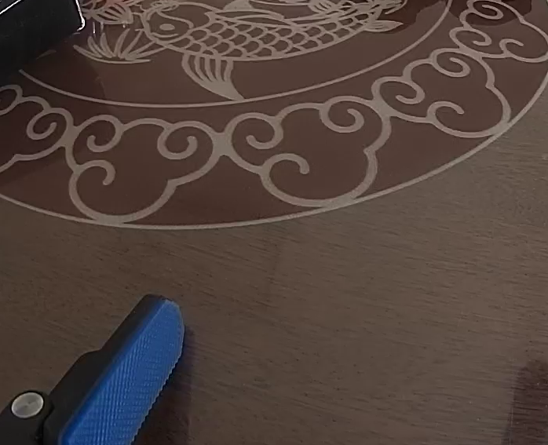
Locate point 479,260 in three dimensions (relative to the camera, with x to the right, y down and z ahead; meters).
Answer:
(0.059, 0.012, 0.132)

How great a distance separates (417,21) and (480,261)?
0.120 m

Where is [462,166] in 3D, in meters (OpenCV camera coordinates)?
(0.062, -0.018, 0.151)

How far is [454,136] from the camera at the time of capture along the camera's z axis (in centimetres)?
15.8

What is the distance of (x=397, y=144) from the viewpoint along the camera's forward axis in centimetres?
15.7

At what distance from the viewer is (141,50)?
0.190 m

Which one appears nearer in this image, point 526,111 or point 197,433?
point 197,433

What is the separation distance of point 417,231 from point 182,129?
3.40 inches

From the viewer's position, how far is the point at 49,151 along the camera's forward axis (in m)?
0.163

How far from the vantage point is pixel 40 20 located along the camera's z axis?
0.159 meters

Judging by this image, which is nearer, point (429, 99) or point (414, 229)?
point (414, 229)

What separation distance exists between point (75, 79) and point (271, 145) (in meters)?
0.092

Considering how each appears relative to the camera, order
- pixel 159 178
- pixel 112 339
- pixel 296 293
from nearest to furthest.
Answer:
pixel 112 339
pixel 296 293
pixel 159 178

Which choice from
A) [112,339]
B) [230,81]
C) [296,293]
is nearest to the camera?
[112,339]

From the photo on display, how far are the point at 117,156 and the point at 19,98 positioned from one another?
0.064m

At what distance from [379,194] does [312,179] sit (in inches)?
0.85

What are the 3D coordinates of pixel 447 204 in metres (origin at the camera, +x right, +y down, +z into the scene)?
(0.053, -0.005, 0.143)

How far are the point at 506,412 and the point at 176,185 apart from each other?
0.117m

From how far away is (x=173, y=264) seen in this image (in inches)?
5.40

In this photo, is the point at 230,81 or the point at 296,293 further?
the point at 230,81

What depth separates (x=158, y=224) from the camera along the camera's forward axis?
145mm

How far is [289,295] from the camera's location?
0.131 meters

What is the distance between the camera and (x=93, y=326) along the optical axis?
128 millimetres
